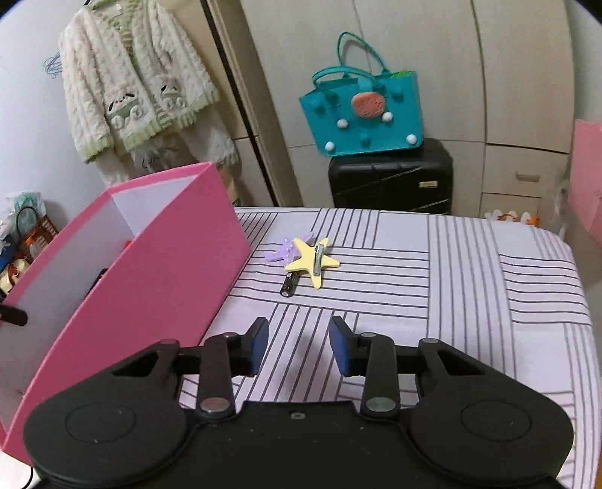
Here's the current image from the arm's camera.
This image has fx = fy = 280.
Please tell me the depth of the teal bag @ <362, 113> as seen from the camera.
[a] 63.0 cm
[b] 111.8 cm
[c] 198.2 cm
[a]
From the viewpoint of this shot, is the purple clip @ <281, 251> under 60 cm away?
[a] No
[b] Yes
[b]
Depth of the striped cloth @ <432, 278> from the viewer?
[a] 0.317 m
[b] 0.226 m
[b]
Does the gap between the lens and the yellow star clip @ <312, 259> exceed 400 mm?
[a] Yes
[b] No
[b]
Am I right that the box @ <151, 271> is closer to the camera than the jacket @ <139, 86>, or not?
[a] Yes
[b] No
[a]
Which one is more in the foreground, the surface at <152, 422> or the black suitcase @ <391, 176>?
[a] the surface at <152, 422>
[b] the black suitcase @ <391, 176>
[a]
